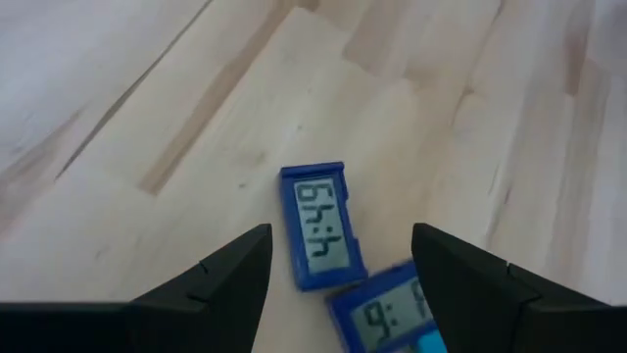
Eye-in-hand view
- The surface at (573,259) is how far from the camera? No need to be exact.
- 20 cm or so.
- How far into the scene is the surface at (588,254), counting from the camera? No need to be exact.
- Estimated at 21 cm.
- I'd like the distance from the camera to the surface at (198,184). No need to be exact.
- I'd estimate 17 cm.
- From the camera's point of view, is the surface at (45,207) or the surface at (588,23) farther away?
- the surface at (588,23)
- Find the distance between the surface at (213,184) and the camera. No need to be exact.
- Looks like 17 cm.
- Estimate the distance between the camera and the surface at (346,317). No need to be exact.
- Roughly 15 cm.
